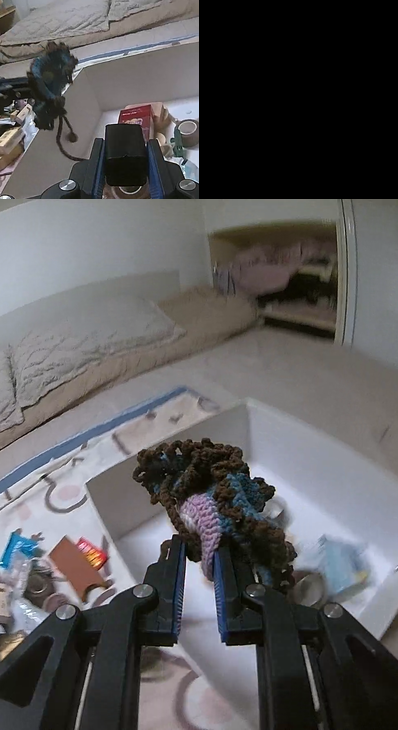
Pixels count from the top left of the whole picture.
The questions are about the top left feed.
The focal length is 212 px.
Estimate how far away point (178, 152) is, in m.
0.29
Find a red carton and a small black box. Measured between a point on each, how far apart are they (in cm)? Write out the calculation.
Red carton: at (136, 118), depth: about 33.4 cm
Small black box: at (125, 150), depth: about 10.6 cm
Offset across the image: about 2.1 cm
Depth offset = 33.4 - 10.6 = 22.8 cm
Total distance = sqrt(offset across the image^2 + depth offset^2) = sqrt(2.1^2 + 22.8^2) = 22.9 cm
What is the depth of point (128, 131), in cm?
11.6
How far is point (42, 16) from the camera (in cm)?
110.8
